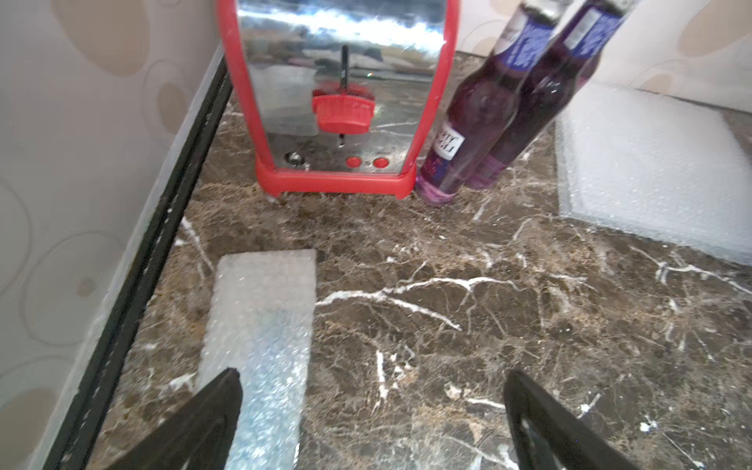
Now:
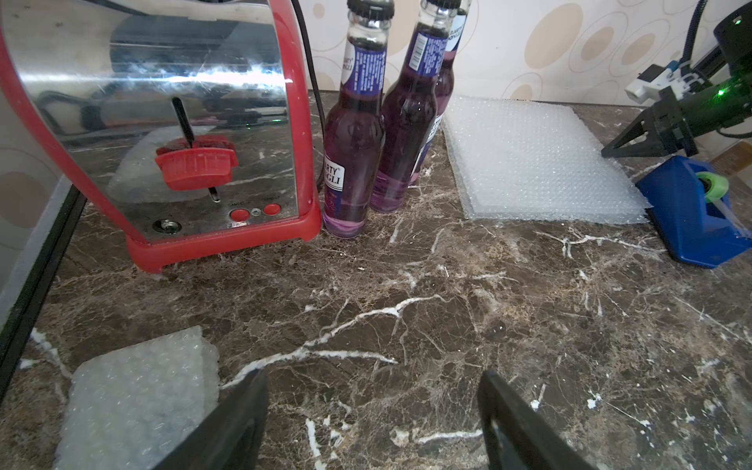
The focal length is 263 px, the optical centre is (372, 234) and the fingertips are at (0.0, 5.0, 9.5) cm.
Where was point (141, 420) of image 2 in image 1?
[270, 310]
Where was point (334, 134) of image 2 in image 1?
[464, 103]
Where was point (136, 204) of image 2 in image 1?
[279, 134]
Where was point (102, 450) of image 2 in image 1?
[244, 322]
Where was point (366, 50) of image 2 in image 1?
[538, 23]
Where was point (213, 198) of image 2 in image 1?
[338, 142]
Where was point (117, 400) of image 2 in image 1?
[253, 290]
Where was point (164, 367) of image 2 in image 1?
[286, 275]
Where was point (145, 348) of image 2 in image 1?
[273, 257]
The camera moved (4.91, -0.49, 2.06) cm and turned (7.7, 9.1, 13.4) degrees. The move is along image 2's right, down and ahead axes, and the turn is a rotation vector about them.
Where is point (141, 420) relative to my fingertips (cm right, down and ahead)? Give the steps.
Same point in image 1: (270, 310)
Lens distortion: small
Corrected for the turn = (270, 310) rotated by (-7.7, -9.1, -13.4) degrees = (239, 388)
Disparity in x = 239 - 141 = 98 px
Pixels from centre = 239 - 372 = -133 px
Depth = (focal length * move right - pixels from centre * move ahead) / disparity = (263 * 4.91 - (-133) * 2.06) / 98 = (1291.33 - (-273.98)) / 98 = 1565.31 / 98 = 16.0 cm
Right of the camera ~ -14.1 cm
Down from the camera ~ 10.6 cm
Offset = (right, down, depth) - fingertips = (-14.1, 10.6, 16.0) - (0.0, 5.0, 9.5) = (-14.1, 5.6, 6.5) cm
Is that point where the fingertips would close? no
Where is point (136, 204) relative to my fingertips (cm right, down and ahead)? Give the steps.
Same point in image 1: (279, 134)
Lens distortion: small
Corrected for the turn = (279, 134) rotated by (-7.7, -9.1, -13.4) degrees = (216, 196)
Disparity in x = 216 - 136 = 80 px
Pixels from centre = 216 - 372 = -156 px
Depth = (focal length * move right - pixels from centre * move ahead) / disparity = (263 * 4.91 - (-156) * 2.06) / 80 = (1291.33 - (-321.36)) / 80 = 1612.69 / 80 = 20.2 cm
Right of the camera = (x - centre x) * depth / focal length = (136 - 372) * 20.2 / 263 = -18.1 cm
Down from the camera = (y - centre y) * depth / focal length = (204 - 234) * 20.2 / 263 = -2.3 cm
Offset = (right, down, depth) - fingertips = (-18.1, -2.3, 20.2) - (0.0, 5.0, 9.5) = (-18.1, -7.3, 10.7) cm
Is that point where the fingertips would close? no
